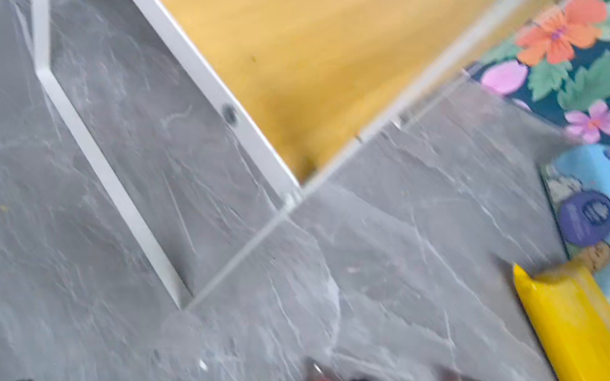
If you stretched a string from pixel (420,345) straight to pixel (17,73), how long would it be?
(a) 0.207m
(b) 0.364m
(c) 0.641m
b
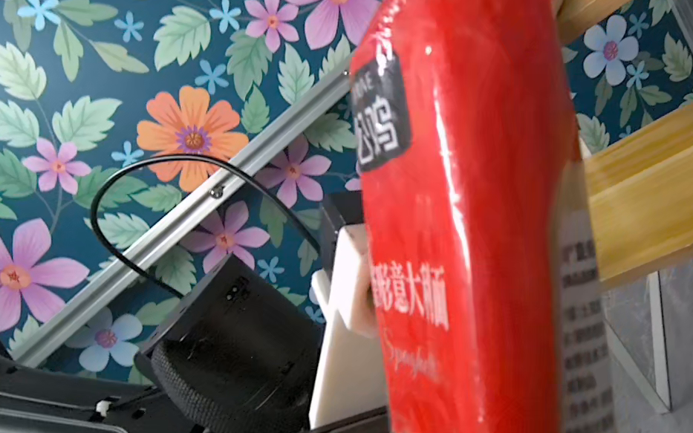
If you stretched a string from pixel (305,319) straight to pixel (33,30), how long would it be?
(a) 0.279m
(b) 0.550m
b
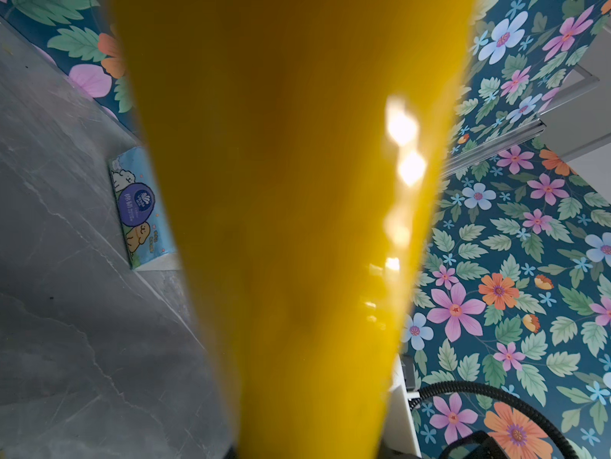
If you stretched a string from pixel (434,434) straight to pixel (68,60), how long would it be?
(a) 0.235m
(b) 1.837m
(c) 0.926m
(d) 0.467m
c
